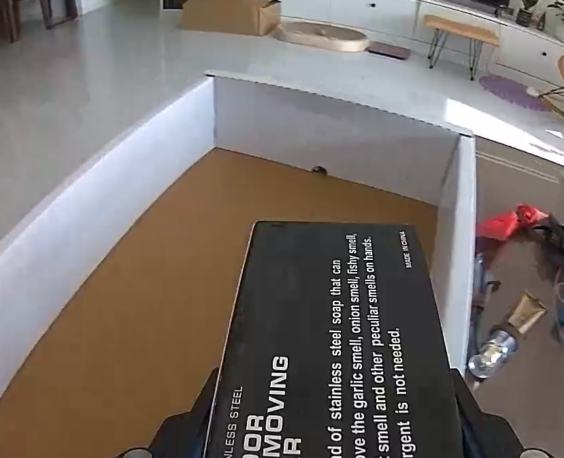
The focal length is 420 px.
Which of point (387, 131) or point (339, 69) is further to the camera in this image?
point (339, 69)

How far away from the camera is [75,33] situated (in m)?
3.100

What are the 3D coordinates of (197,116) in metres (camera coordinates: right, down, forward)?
(-0.101, -0.132, 0.477)

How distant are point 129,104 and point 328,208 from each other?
1840 mm

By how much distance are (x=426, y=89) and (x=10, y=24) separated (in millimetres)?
3741

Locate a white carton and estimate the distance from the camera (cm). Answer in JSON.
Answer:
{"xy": [462, 180], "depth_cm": 34.5}

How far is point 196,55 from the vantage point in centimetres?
243.0

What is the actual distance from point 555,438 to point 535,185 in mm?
397

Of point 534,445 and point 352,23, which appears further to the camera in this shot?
point 352,23

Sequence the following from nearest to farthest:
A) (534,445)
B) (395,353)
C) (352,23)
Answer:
1. (395,353)
2. (534,445)
3. (352,23)

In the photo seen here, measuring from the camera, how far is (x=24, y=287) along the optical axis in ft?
0.970

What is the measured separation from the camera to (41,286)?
31.7cm

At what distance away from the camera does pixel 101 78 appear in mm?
2256

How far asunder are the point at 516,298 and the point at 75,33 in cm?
388.2

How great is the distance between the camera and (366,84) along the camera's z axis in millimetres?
2110

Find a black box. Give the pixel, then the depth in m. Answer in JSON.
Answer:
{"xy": [329, 371], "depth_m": 0.103}

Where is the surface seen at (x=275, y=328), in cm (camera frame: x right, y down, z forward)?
(-0.2, 2.9, 12.1)

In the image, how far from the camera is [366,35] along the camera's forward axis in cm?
259.1

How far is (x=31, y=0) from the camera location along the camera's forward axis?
3180 mm
